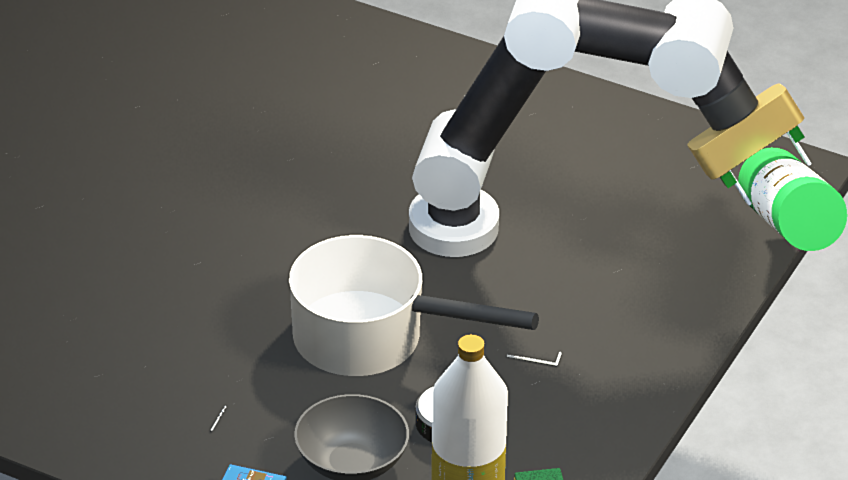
Work out how far the bowl @ column 351, row 437 is from the camera's viewpoint. Tell me briefly.
13.7 feet.
Work out how far the pot @ column 370, row 306 is from the camera's viewpoint. Tell me briefly.
14.3 feet.
Work out how far the bottle @ column 469, row 418 is from the camera's viewpoint. Tell me briefly.
12.7 feet.
Work out how far point column 17, row 181 is from the camera's viewpoint. Tell me briefly.
14.9 feet.
Work out how far point column 147, row 144 is from the camera's viewpoint. Tell me briefly.
15.1 feet.
Work out how far point column 471, row 148 is from the camera's viewpoint. Tell me briefly.
14.2 feet.
How far does point column 485, row 231 lie from the point of view of this shot? Tell me briefly.
It's 14.5 feet away.
